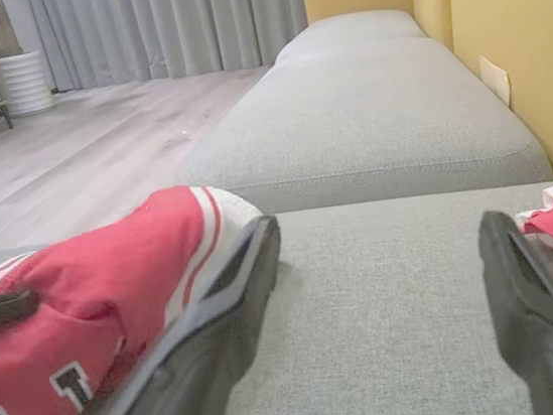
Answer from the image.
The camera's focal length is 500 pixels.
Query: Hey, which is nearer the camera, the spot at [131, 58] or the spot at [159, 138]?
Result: spot at [159, 138]
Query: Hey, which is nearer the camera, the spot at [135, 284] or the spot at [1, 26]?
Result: spot at [135, 284]
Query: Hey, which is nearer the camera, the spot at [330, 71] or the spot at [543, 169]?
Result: spot at [543, 169]
